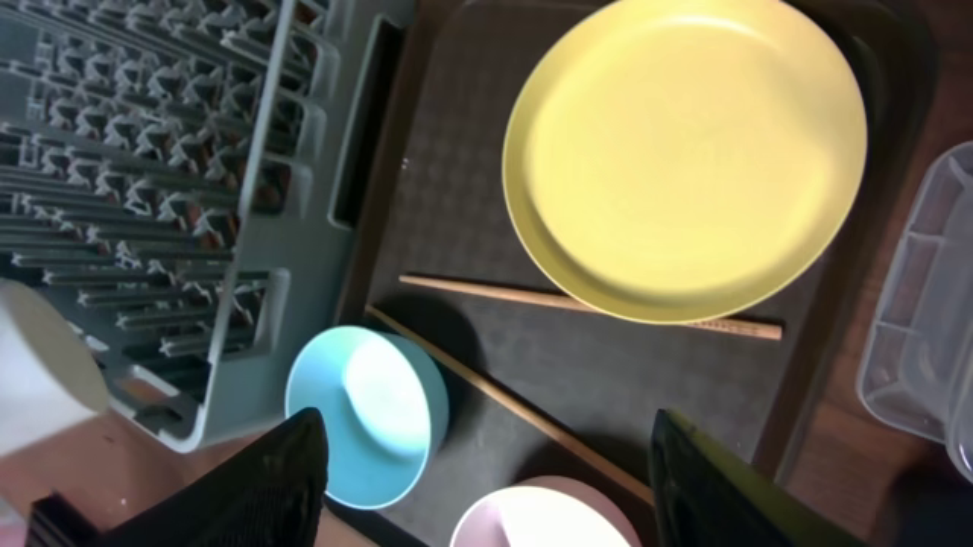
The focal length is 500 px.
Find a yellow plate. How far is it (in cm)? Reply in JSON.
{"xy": [684, 146], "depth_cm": 28.0}
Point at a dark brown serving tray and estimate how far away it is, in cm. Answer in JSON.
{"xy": [599, 369], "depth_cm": 30.2}
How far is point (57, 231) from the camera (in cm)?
51.7
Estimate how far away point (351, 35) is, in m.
0.32
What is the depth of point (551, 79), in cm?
30.3
